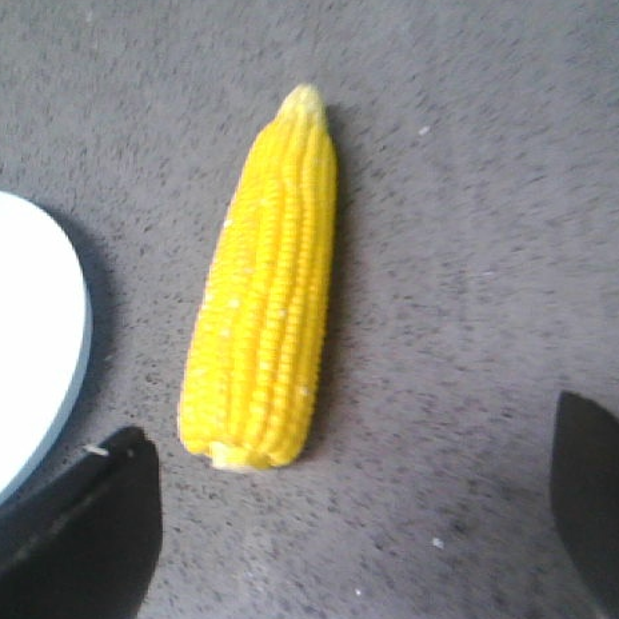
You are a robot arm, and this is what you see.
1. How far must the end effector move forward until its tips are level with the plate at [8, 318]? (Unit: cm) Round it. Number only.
20
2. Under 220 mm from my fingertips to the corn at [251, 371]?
Yes.
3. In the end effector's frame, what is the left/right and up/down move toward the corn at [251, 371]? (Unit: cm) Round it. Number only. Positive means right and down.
(-4, 4)
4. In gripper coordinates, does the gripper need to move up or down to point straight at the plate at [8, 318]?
down
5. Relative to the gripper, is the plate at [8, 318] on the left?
Yes.
